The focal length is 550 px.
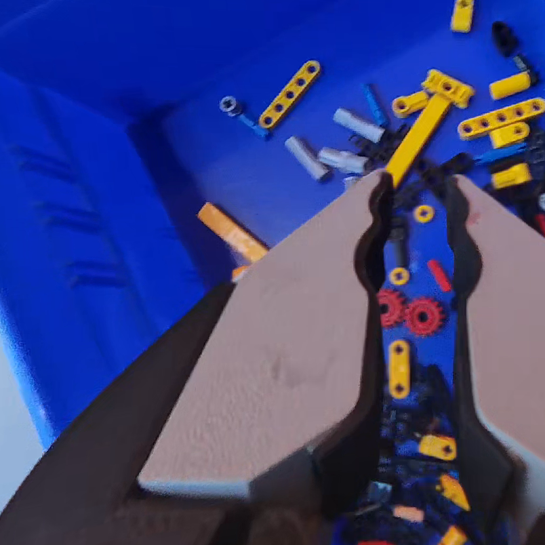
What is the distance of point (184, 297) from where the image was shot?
0.822ft

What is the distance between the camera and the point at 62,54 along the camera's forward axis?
0.235m

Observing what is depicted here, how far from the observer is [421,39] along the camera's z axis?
0.239 meters

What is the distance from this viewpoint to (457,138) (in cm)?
22.9

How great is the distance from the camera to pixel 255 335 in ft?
0.293

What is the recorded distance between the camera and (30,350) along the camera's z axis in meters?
0.174

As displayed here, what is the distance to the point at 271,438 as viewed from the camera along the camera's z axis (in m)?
0.074

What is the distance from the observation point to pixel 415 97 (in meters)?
0.231

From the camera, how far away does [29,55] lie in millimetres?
231
